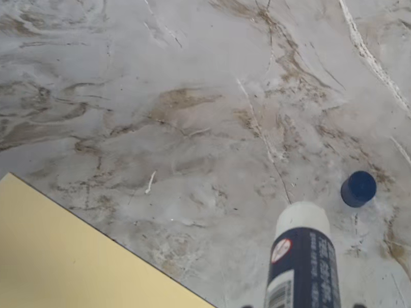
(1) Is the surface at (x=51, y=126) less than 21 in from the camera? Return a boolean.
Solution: true
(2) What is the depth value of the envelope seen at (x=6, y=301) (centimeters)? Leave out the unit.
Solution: 29.9
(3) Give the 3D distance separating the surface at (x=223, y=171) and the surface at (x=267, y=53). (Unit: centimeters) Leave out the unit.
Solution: 12.3
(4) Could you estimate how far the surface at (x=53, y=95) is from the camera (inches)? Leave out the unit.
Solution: 13.7
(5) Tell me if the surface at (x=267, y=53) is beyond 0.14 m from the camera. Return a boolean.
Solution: true
